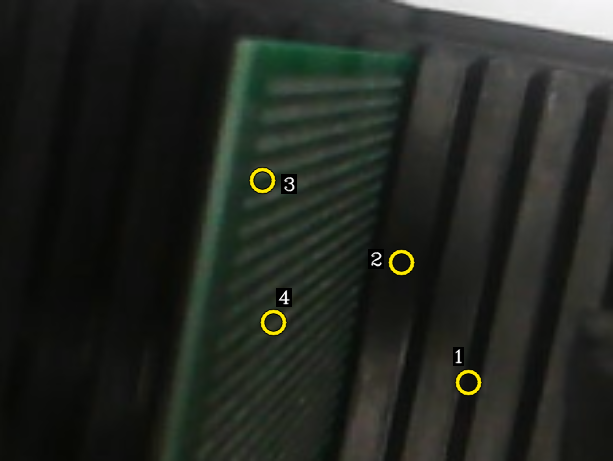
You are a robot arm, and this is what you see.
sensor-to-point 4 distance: 115 millimeters
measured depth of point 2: 164 millimeters
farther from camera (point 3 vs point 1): Point 1
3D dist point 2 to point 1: 22 millimeters
